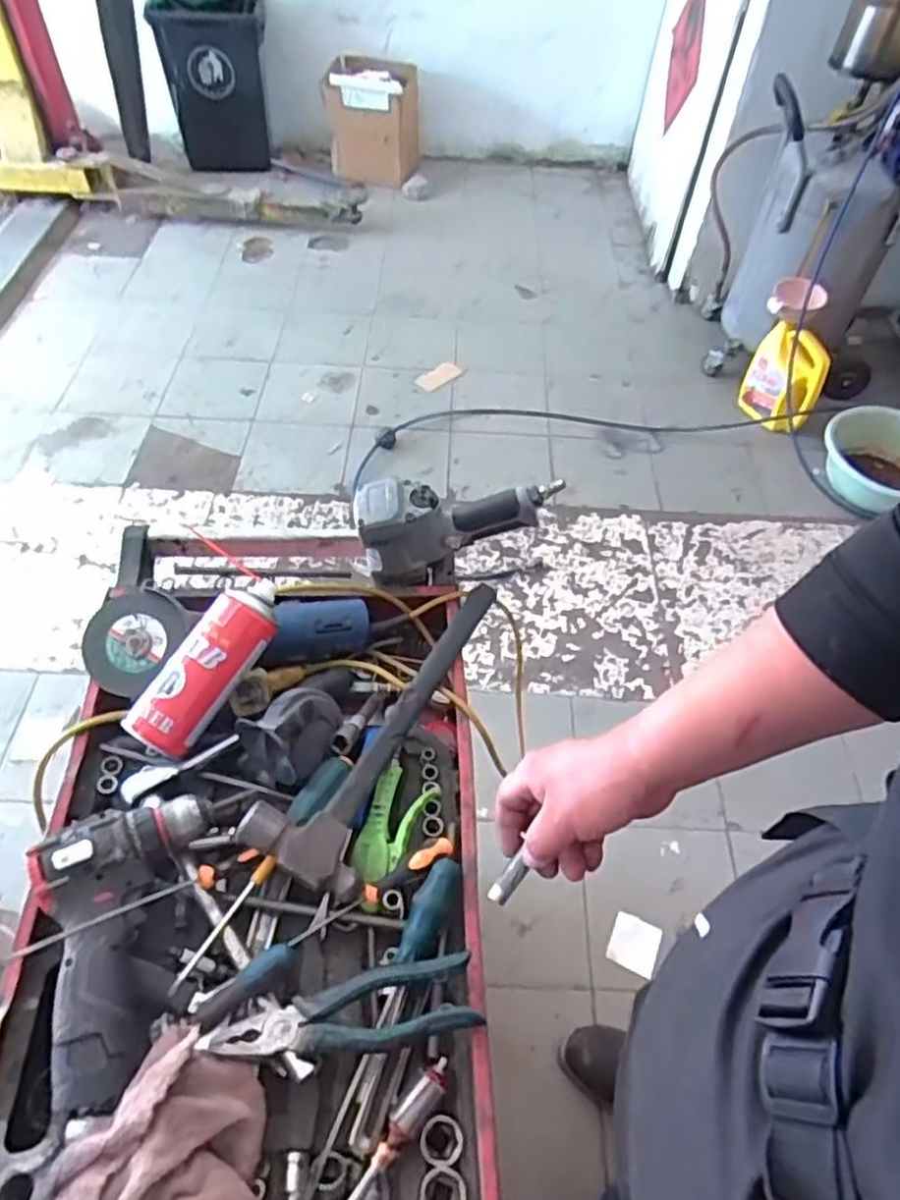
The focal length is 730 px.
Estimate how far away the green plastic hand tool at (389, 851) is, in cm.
65.6
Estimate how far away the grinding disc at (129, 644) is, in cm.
74.6
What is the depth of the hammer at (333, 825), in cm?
70.6
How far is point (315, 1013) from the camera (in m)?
0.538
